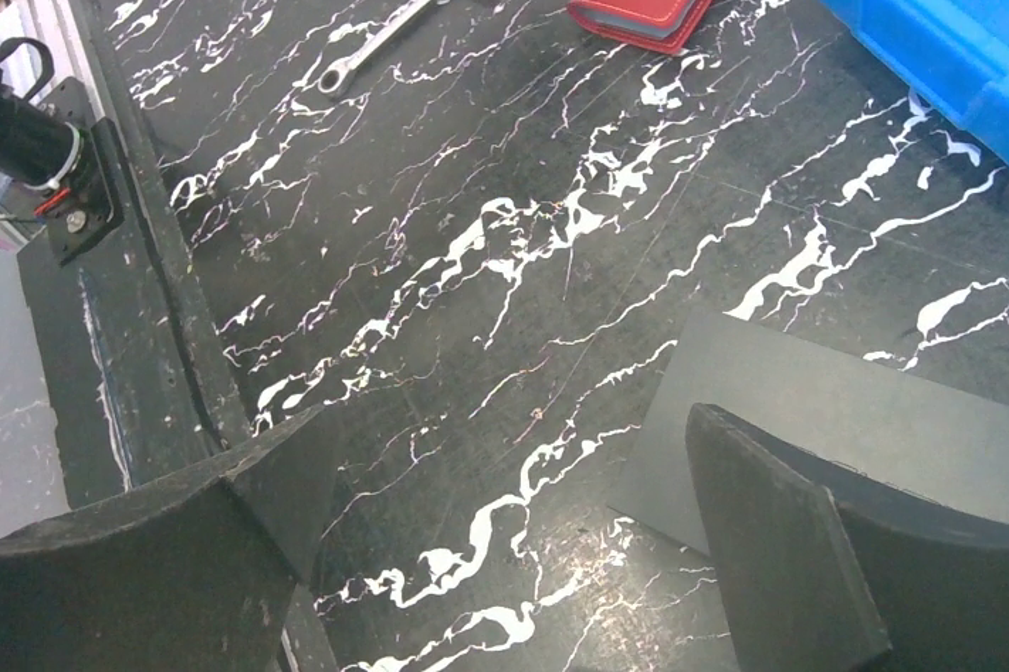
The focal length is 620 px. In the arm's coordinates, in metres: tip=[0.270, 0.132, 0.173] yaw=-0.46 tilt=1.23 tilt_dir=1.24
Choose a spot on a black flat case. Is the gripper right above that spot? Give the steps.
Black flat case: pixel (883, 431)
Going straight down, the gripper lands at: (620, 474)
Error right in the image ≈ 0.106 m
Error up in the image ≈ 0.010 m
Image right, in the arm's axes = (cos(yaw), sin(yaw)) = (cos(-0.46), sin(-0.46)) = (0.896, -0.444)
Image up, in the arm's axes = (-sin(yaw), cos(yaw)) = (0.444, 0.896)
Move = error right · image right + error up · image up = 0.106 · (0.896, -0.444) + 0.010 · (0.444, 0.896) = (0.099, -0.038) m
New position = tip + move = (0.270, 0.132) + (0.099, -0.038) = (0.369, 0.094) m
Length of the move = √(0.099² + (-0.038)²) = 0.106 m
Lined up (within 0.02 m)? 0.106 ≥ 0.02, so no
